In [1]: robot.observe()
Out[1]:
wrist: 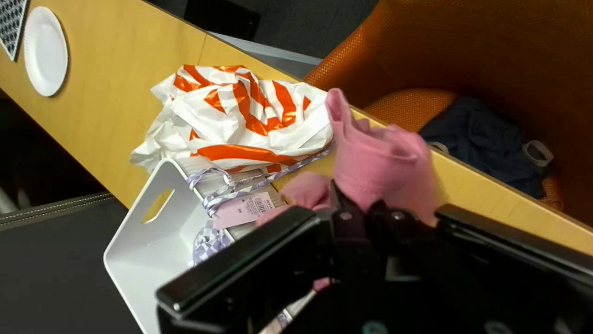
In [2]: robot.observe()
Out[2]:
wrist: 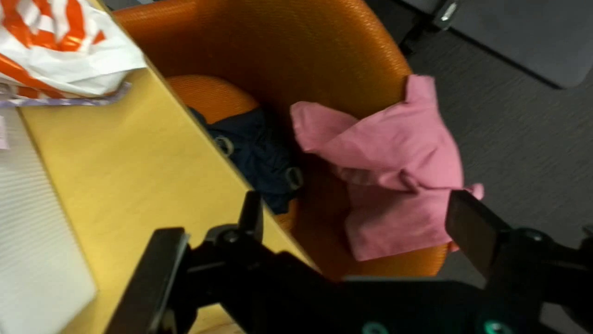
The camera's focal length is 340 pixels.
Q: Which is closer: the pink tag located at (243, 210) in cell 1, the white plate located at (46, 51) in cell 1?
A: The pink tag
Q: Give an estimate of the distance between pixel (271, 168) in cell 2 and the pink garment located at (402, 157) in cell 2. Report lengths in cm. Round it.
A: 34 centimetres
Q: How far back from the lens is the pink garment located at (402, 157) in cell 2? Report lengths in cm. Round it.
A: 42 centimetres
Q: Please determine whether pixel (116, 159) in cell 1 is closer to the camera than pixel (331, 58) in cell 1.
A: Nope
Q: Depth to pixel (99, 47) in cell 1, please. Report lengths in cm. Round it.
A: 77 centimetres
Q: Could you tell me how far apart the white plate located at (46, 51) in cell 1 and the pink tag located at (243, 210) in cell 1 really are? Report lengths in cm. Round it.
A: 80 centimetres
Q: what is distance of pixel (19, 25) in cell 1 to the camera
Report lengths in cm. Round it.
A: 92 centimetres
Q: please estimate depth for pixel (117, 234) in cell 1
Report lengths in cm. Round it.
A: 56 centimetres
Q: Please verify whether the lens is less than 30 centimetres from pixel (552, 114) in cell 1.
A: Nope
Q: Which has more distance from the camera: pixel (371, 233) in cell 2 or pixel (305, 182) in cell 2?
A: Pixel (305, 182) in cell 2
